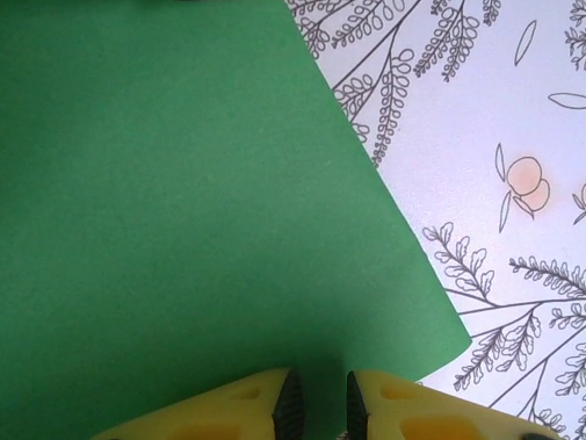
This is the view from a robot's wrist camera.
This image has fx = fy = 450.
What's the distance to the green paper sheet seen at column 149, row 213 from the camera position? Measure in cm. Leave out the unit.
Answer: 8.3
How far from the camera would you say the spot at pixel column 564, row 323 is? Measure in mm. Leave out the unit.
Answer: 108
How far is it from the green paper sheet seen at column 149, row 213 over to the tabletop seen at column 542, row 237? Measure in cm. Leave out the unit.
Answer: 8.8
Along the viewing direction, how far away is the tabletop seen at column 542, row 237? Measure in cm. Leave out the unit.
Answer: 10.4
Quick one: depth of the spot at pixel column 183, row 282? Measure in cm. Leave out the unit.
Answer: 8.5
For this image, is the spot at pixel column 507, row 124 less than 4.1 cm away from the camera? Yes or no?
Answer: No.
